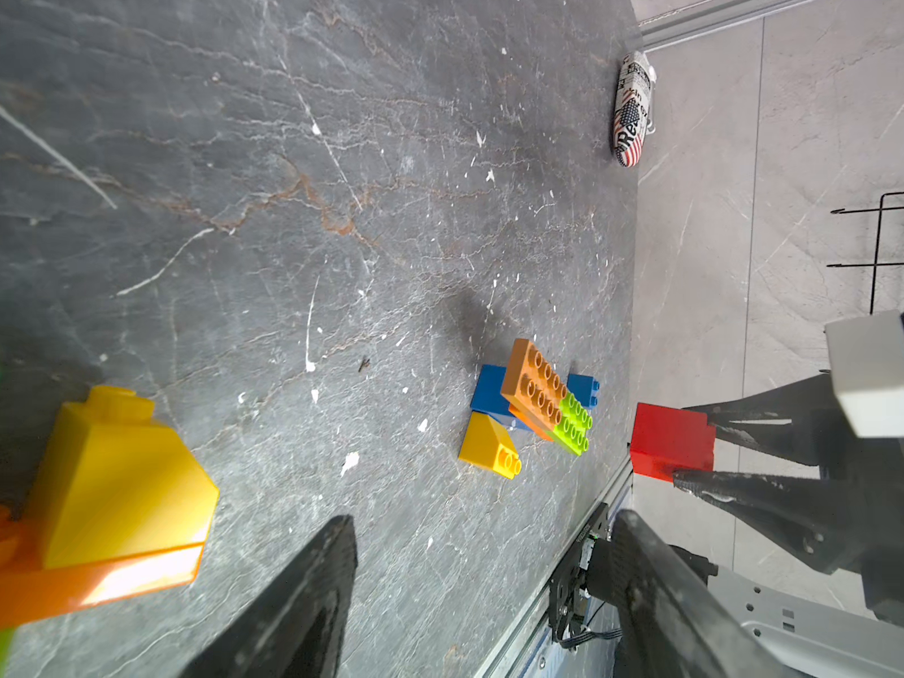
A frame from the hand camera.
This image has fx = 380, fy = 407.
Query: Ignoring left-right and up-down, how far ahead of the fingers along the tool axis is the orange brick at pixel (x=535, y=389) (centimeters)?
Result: 11.6
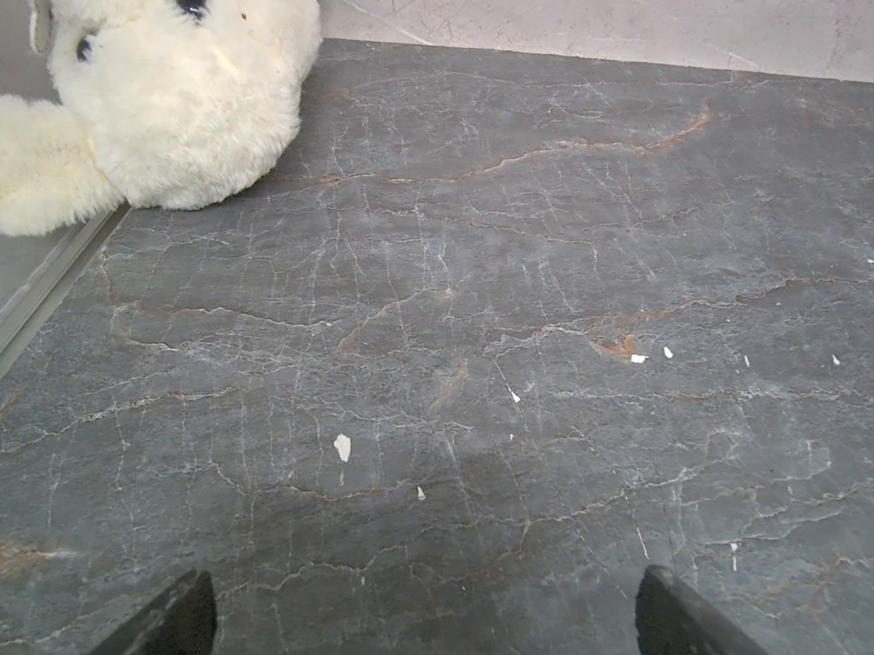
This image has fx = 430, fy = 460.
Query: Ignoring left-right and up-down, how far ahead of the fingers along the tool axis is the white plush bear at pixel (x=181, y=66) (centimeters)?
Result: 15.2
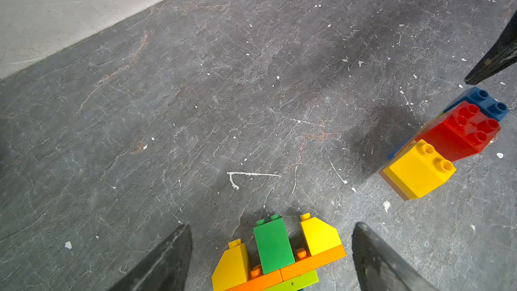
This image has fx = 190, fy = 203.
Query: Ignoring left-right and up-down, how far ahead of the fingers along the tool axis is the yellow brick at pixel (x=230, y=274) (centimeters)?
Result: 3.9
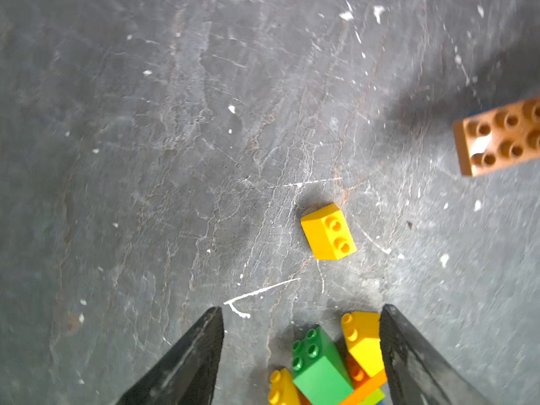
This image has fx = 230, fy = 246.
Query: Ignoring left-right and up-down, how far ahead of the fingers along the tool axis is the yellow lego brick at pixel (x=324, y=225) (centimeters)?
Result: 7.4
